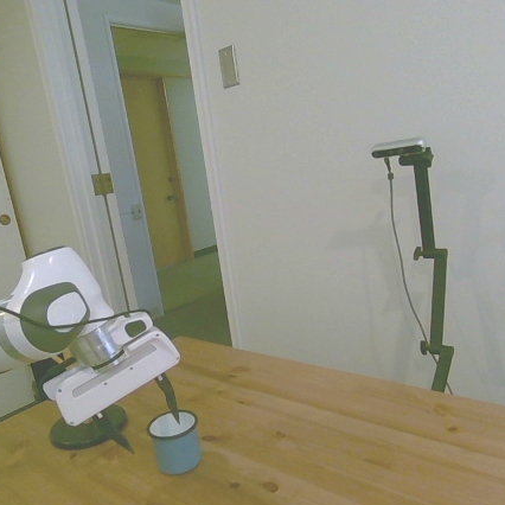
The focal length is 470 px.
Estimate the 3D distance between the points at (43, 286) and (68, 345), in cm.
8.6
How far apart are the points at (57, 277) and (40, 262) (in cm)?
3.2
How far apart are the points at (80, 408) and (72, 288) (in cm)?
19.9
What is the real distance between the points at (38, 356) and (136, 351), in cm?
16.8
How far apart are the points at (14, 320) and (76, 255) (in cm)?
14.4
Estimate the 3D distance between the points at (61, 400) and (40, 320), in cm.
17.5
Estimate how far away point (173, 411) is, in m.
0.781
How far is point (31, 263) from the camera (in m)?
0.649
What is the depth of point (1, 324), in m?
0.589
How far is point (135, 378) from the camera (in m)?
0.742
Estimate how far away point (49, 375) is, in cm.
70.3
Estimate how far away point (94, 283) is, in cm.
69.6
